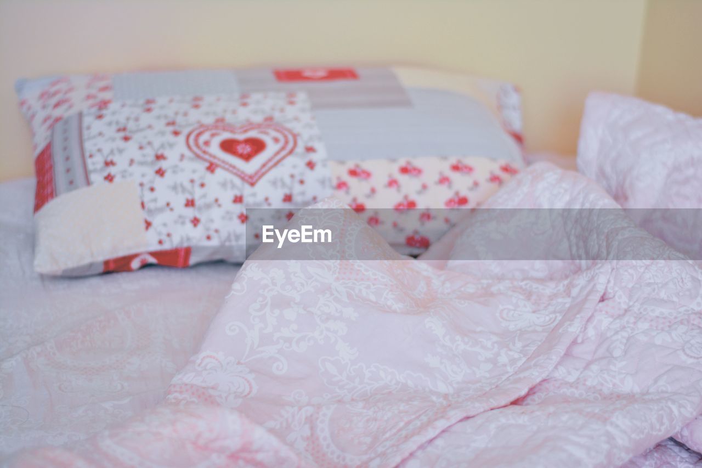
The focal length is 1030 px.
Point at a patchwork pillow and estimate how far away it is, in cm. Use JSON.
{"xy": [252, 155], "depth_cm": 128.9}
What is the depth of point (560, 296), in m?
1.08
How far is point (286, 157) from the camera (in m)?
1.30
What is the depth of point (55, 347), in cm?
111.3
